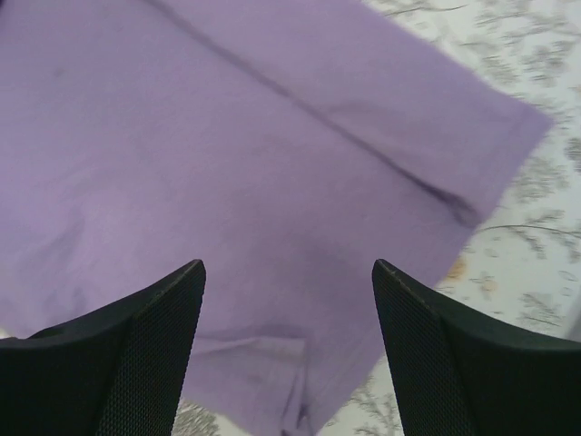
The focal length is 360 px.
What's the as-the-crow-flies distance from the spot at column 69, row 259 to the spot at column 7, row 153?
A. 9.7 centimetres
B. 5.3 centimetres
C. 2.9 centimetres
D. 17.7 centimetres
A
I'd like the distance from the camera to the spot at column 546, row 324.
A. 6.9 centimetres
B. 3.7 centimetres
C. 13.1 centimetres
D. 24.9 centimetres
D
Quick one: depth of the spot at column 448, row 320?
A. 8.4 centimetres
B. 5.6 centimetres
A
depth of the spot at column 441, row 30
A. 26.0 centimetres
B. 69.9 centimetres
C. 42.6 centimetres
A
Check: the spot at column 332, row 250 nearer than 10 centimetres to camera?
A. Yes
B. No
B
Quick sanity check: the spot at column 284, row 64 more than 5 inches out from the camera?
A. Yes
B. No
A
